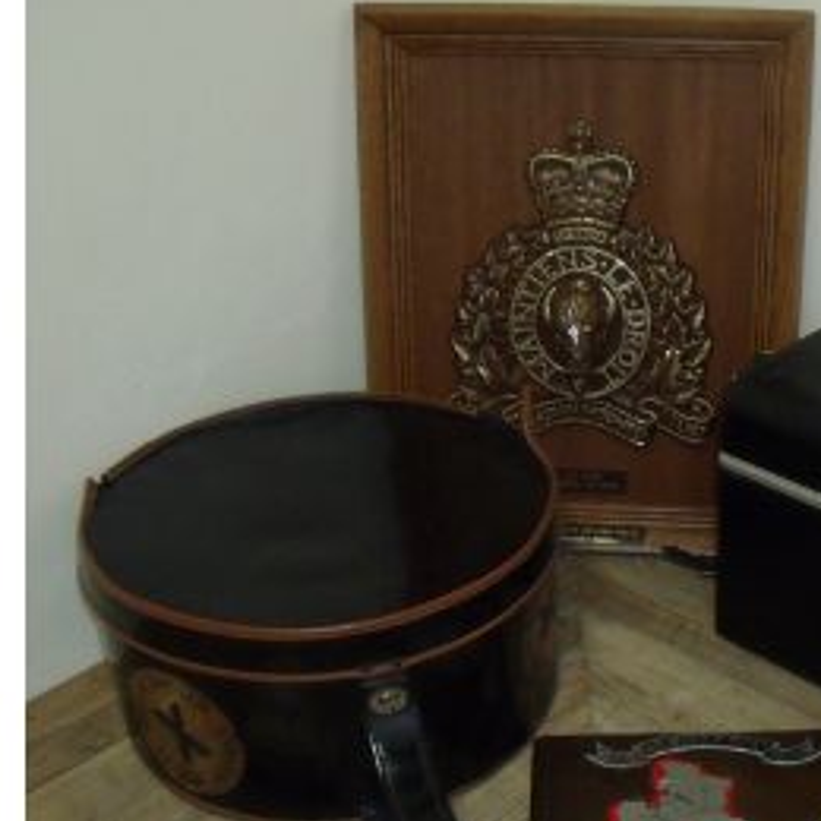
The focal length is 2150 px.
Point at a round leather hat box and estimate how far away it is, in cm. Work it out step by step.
Pixel: (333, 611)
Edge pixels: (93, 484), (535, 724)
Size in the image = √((535 - 93)² + (724 - 484)²) = 503 px
True size ≈ 36.7 cm
Distance = focal length × true size / size in the image = 2150 × 36.7 / 503 = 156.9 cm
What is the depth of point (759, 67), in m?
1.707
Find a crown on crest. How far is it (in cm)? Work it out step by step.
Pixel: (582, 184)
Edge pixels: (579, 238), (582, 118)
Size in the image = √((582 - 579)² + (238 - 118)²) = 120 px
True size ≈ 9.8 cm
Distance = focal length × true size / size in the image = 2150 × 9.8 / 120 = 175.6 cm
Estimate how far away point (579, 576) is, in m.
1.855
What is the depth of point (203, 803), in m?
1.606
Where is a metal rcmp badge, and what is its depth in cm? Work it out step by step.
Pixel: (585, 311)
Edge pixels: (544, 149), (617, 437)
Size in the image = √((617 - 544)² + (437 - 149)²) = 297 px
True size ≈ 24.6 cm
Distance = focal length × true size / size in the image = 2150 × 24.6 / 297 = 178.1 cm
